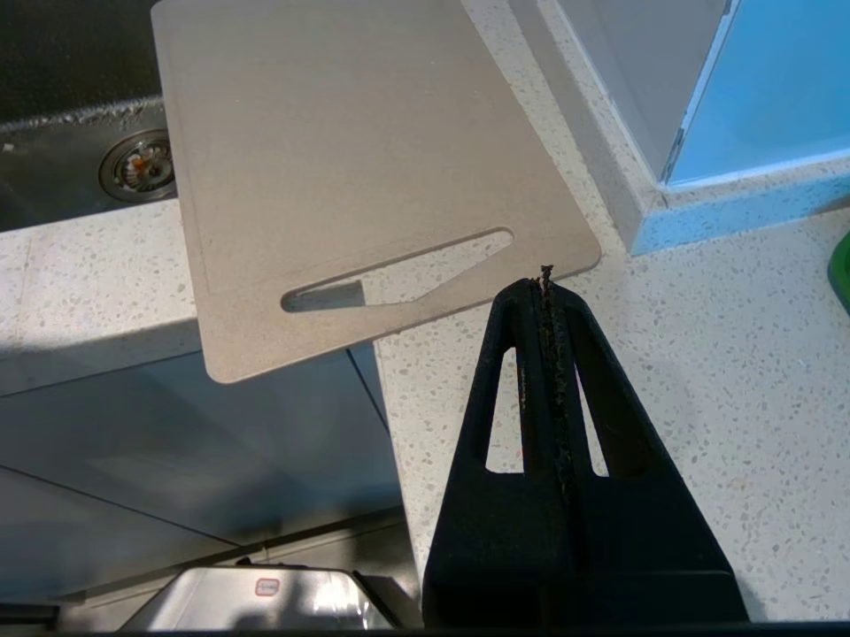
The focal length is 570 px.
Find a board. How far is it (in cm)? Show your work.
Position in the image: (340, 150)
Endpoints: (179, 194), (539, 138)
Apparent size = sqrt((539 - 179)^2 + (194 - 138)^2) = 364 px
Real size ≈ 25.5 cm
Distance = focal length * real size / apparent size = 570 * 25.5 / 364 = 39.9 cm
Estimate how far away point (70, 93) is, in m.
0.720
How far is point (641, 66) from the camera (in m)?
0.317
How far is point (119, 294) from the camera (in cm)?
35.8
